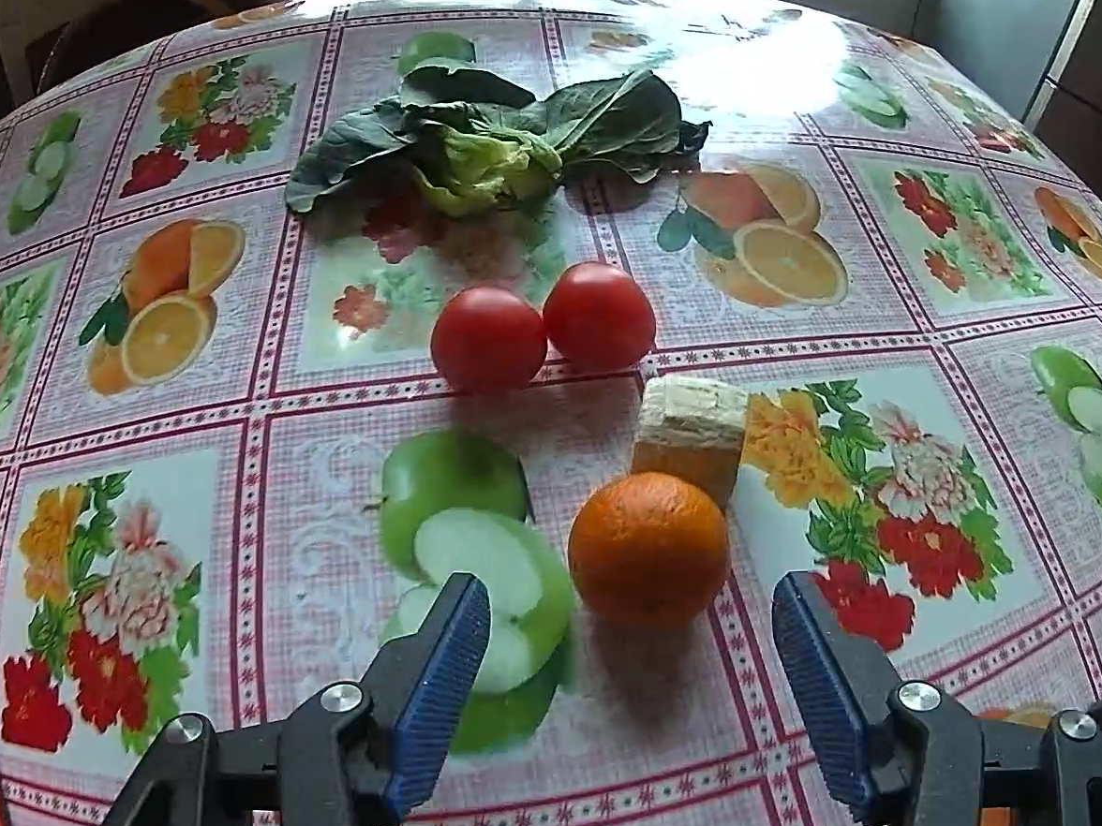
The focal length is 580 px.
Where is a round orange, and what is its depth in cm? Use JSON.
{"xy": [649, 556], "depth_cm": 11.5}
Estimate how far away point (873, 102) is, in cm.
28.9
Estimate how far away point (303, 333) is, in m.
0.17
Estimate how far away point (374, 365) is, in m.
0.17
